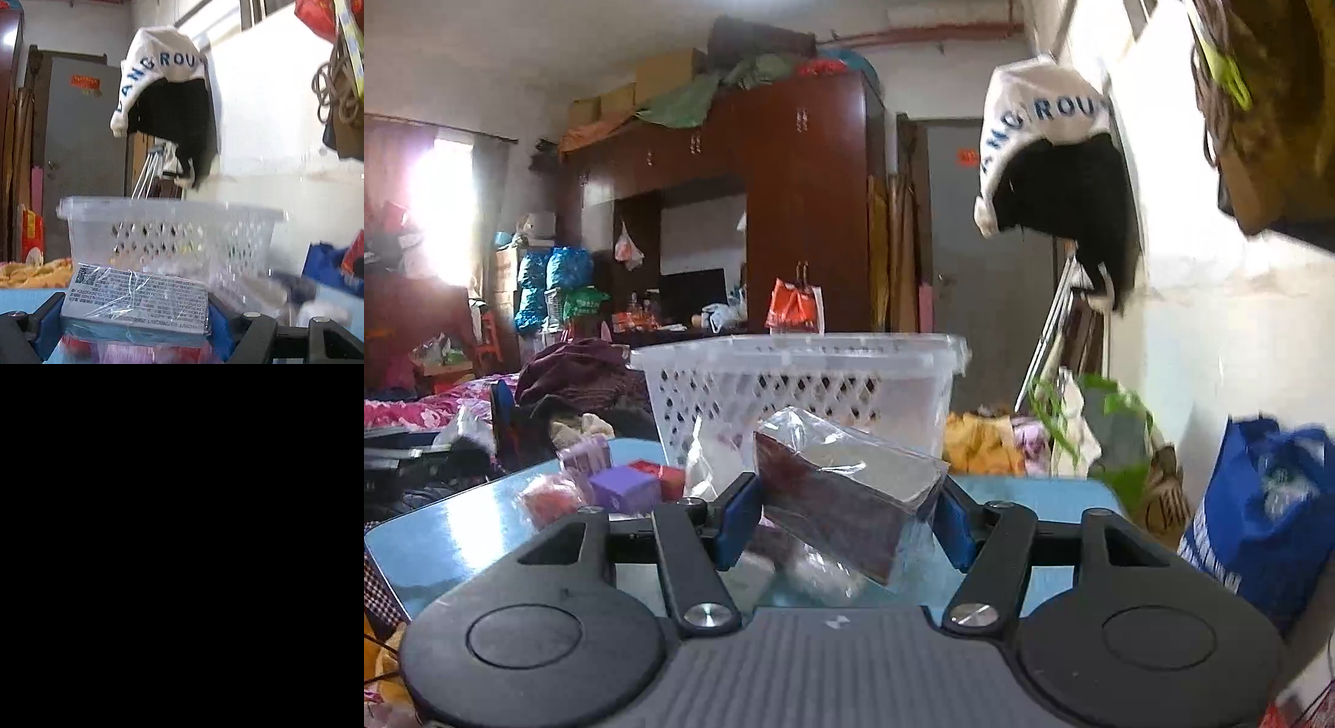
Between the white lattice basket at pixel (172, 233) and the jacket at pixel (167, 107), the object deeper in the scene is the jacket.
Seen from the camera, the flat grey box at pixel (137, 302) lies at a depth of 12 centimetres.
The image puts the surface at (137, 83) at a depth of 138 centimetres.
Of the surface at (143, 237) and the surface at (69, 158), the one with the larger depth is the surface at (69, 158).
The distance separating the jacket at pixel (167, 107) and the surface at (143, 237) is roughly 125 centimetres.
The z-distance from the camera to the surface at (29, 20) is 264 centimetres.
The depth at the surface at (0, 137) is 211 centimetres.
